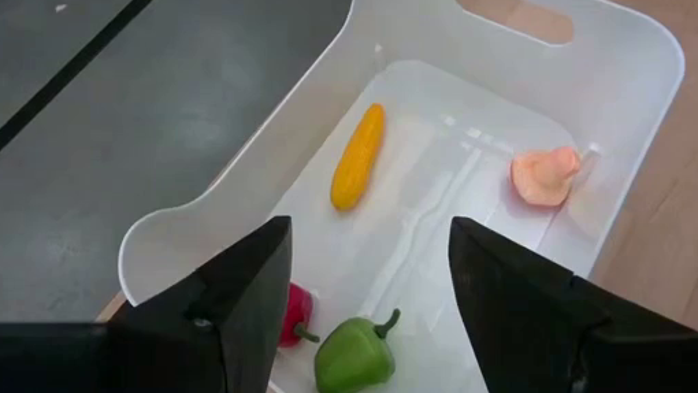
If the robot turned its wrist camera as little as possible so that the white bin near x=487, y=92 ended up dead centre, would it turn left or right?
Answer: Right.
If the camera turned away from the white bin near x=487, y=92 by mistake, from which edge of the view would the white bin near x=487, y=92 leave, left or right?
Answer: Right.
